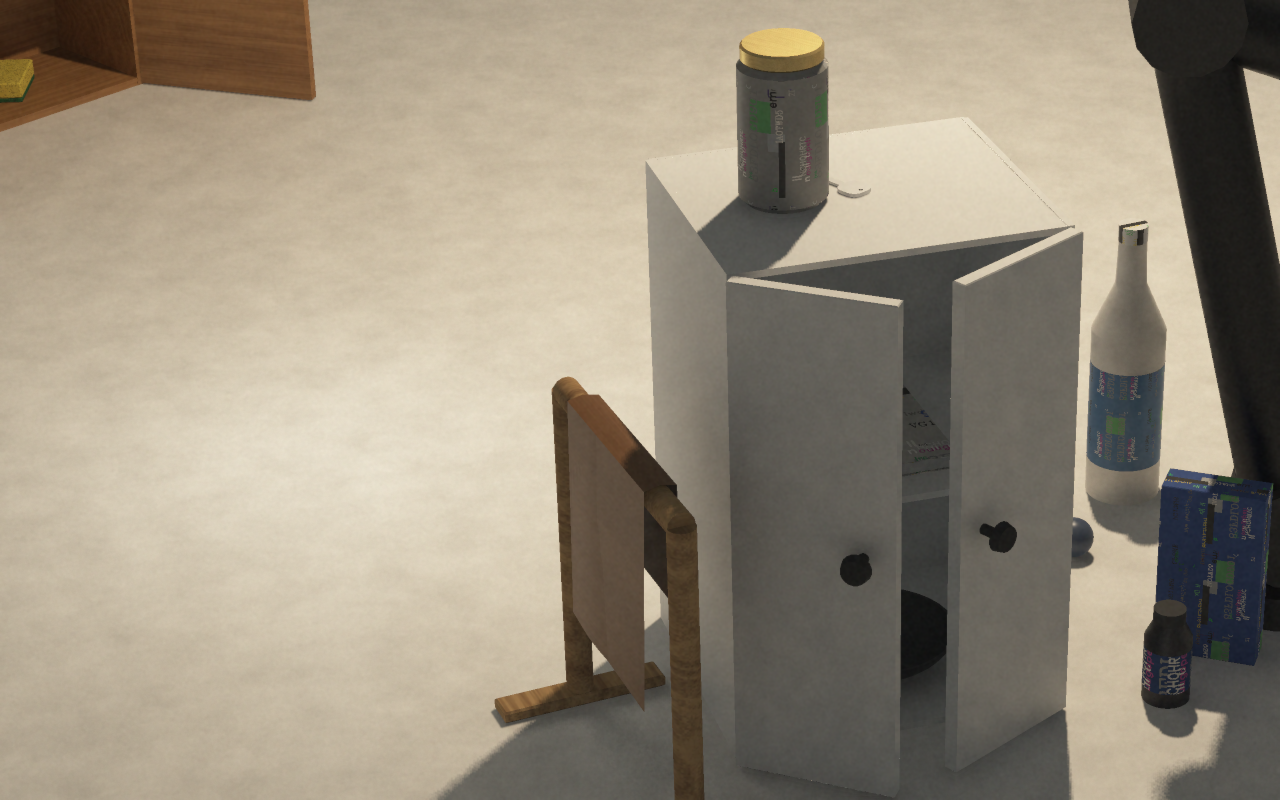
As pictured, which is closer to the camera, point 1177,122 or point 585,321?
point 1177,122

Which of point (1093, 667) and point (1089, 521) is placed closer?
point (1093, 667)

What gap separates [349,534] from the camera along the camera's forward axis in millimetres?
3158

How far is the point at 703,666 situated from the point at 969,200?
511 millimetres

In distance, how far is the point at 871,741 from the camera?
2683 mm

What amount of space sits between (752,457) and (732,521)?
2.72 inches

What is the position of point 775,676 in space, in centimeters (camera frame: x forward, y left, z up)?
(269.3, -11.9, -24.4)

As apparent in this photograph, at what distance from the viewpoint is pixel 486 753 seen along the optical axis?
9.149ft

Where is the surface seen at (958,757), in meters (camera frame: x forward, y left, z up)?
(2.727, -0.284, -0.319)

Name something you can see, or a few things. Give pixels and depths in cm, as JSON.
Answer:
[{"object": "box", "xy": [1216, 560], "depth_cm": 284.2}, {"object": "key", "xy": [851, 187], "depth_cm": 269.3}]

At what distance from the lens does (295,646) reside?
2.965 m

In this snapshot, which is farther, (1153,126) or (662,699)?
(1153,126)

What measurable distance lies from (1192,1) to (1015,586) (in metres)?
0.535

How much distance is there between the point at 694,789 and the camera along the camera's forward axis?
2597 mm

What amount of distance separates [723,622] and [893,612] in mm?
189

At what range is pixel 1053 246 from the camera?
2.579m

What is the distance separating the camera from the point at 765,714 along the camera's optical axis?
2.715m

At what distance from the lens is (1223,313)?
2.816m
